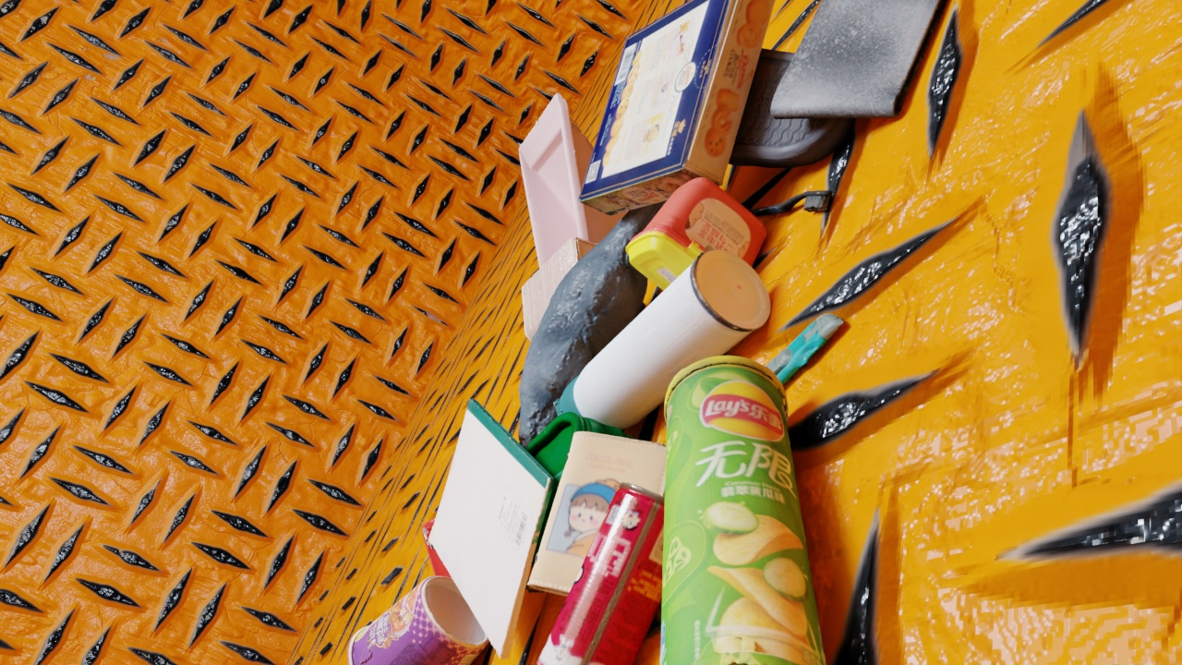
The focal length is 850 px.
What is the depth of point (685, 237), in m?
0.641
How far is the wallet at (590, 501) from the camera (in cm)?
58.6
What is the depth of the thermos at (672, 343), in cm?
67.4
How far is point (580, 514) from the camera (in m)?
0.646
